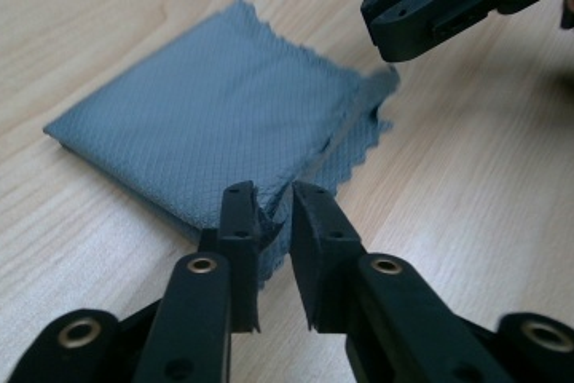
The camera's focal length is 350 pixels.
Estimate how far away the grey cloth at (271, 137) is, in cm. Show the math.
True span ≈ 11.6 cm
Edge pixels: (153, 54), (336, 184)
Span in pixels = √((336 − 153)² + (184 − 54)²) = 224 px
Distance from the camera = focal length × true span / span in pixels = 350 × 11.6 / 224 = 18.1 cm
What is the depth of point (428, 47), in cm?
14.1
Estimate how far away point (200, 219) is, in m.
0.132
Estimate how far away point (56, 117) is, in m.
0.165
